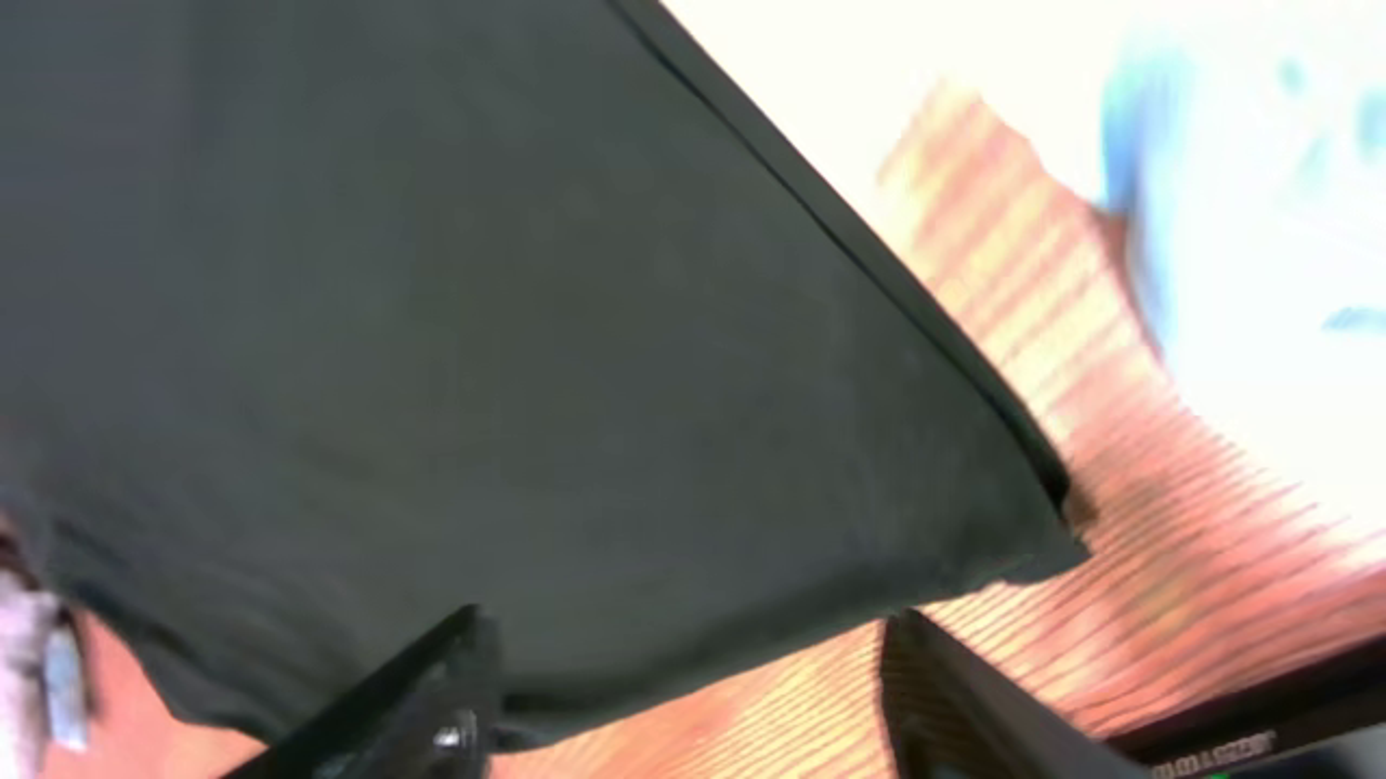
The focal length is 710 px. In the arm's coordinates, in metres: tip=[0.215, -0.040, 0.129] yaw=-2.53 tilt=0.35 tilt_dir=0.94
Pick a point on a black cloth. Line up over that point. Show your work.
Black cloth: pixel (455, 347)
Spot straight below the gripper: (843, 279)
Gap right in the picture: about -0.144 m
Gap up in the picture: about -0.049 m
Picture right, in the arm's axes = (cos(yaw), sin(yaw)) = (cos(-2.53), sin(-2.53)) = (-0.819, -0.574)
Picture up, in the arm's axes = (-sin(yaw), cos(yaw)) = (0.574, -0.819)
Move = gap right * picture right + gap up * picture up = -0.144 * (-0.819, -0.574) + (-0.049) * (0.574, -0.819) = (0.090, 0.123) m
Goal = tip + move = (0.215, -0.040) + (0.090, 0.123) = (0.305, 0.083) m
Length of the move = sqrt(0.090^2 + 0.123^2) = 0.152 m
Already lined up (within 0.02 m)? 0.152 >= 0.02, so no
